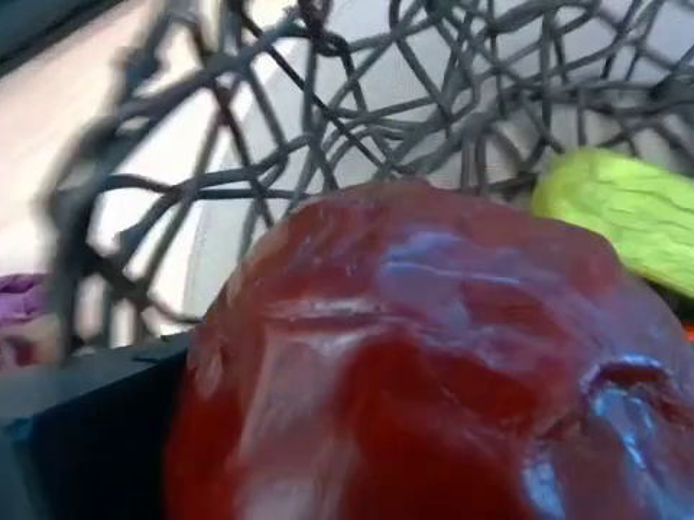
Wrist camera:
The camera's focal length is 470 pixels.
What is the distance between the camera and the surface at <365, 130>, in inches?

~7.7 inches

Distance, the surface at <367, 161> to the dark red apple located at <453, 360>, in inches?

~5.9 inches

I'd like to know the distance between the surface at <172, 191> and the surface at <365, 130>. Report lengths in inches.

~3.4 inches

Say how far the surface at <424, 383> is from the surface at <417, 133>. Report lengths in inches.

~6.1 inches

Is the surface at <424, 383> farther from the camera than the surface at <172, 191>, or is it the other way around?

the surface at <172, 191>

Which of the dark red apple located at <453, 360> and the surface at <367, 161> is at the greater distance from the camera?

the surface at <367, 161>

